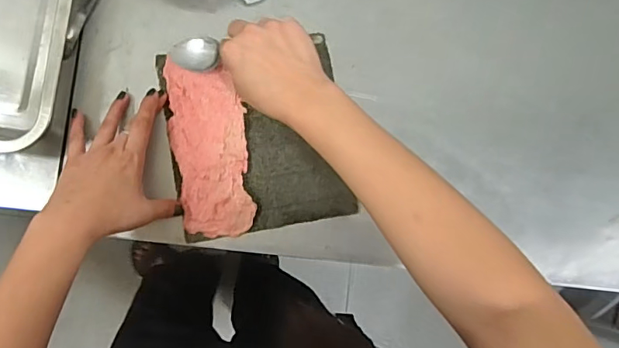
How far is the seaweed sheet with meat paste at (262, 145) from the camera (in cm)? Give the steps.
Endpoints: (168, 55), (203, 241)
True span ≈ 19.4 cm
Apparent span = √((203 - 168)² + (241 - 55)²) = 189 px
Focal length ≈ 480 px
Distance = focal length × true span / apparent span = 480 × 19.4 / 189 = 49.3 cm
